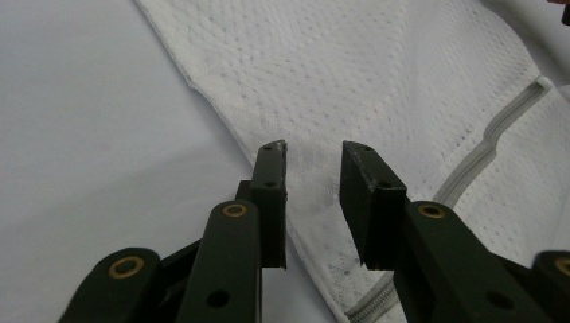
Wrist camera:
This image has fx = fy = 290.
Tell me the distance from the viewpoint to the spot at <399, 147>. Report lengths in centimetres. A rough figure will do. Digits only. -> 17
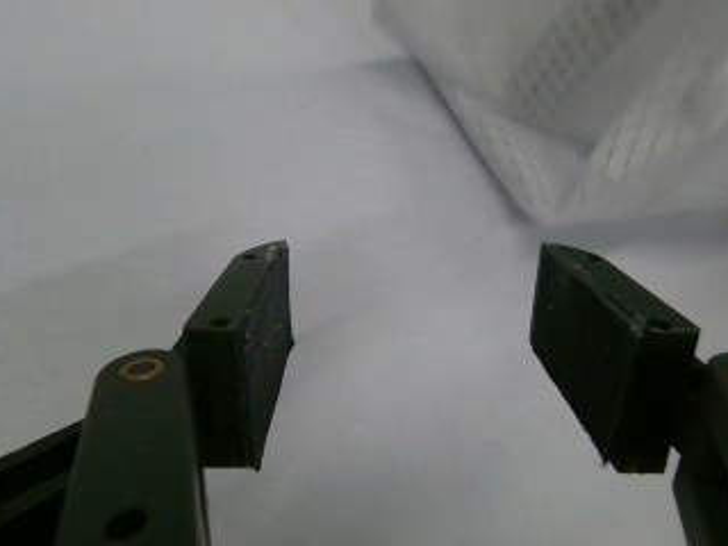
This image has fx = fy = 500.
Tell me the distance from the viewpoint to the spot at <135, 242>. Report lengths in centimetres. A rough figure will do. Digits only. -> 14
